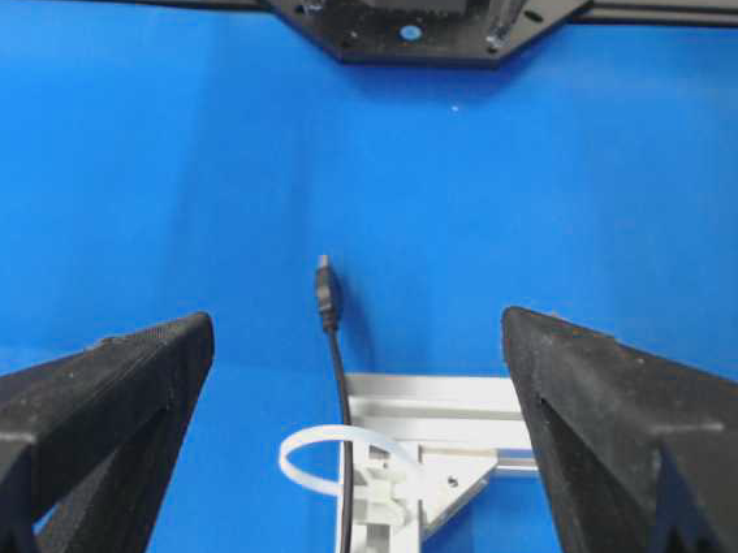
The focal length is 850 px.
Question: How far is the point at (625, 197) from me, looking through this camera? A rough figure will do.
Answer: The camera is 39 cm from the point at (625, 197).

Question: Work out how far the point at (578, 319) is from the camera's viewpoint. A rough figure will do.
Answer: The point at (578, 319) sits about 35 cm away.

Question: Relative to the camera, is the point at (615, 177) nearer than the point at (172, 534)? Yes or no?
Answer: No.

